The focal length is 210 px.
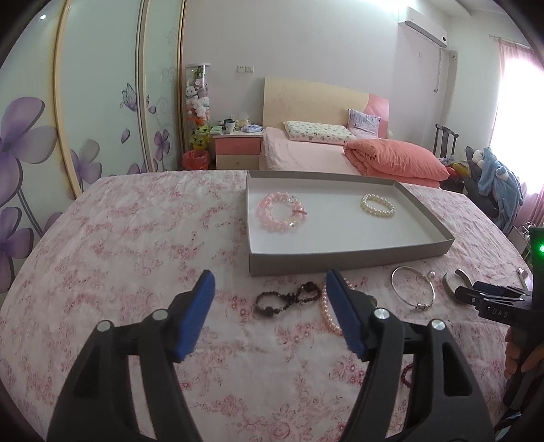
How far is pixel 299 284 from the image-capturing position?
21.6 cm

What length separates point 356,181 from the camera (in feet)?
1.290

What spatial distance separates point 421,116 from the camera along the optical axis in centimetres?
205.0

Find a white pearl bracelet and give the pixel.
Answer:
(377, 205)

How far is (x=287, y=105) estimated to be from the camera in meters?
1.894

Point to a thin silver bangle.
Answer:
[412, 287]

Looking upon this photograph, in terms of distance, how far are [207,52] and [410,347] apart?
2388 mm

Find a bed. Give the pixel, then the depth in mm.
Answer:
[340,156], 1499 mm

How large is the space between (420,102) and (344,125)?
52.20 inches

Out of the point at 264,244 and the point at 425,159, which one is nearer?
the point at 264,244

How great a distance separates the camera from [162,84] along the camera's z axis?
130.2 centimetres

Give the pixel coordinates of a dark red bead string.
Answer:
[406,374]

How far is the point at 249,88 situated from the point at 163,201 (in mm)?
1999

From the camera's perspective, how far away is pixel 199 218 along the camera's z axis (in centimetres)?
29.8

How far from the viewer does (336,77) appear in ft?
5.870

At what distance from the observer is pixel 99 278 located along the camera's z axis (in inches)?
7.26

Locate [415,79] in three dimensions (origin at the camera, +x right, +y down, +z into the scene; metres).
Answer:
(1.882, -1.848, 1.735)

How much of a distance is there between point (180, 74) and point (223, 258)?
2.214m

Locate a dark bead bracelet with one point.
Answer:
[288, 300]

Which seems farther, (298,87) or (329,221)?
(298,87)

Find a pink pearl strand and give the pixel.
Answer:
(327,315)

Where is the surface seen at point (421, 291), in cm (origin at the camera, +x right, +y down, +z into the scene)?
(19.1, 8.9, 20.4)

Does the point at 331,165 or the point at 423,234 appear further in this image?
the point at 331,165
